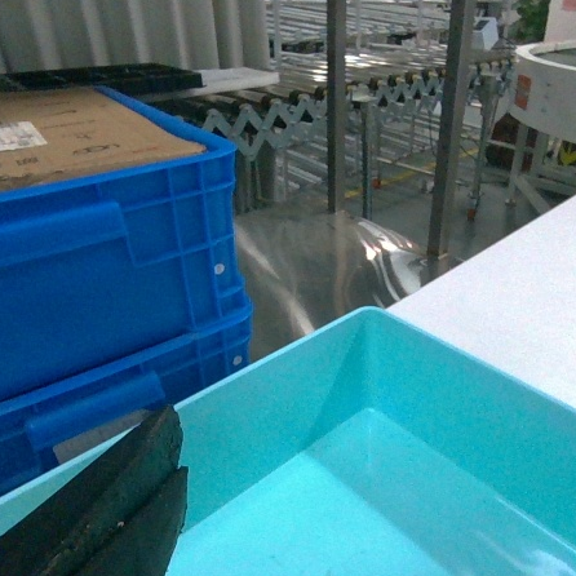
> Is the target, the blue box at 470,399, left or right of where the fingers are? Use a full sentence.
The blue box at 470,399 lies to the gripper's right.
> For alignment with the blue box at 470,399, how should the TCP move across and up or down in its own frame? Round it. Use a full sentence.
In gripper coordinates, pointing the fingers straight at the blue box at 470,399 calls for a shift of 0.08 metres to the right and 0.18 metres down.
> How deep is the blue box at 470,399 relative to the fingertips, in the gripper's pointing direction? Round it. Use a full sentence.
The approach-axis offset between the TCP and the blue box at 470,399 is 0.20 metres.
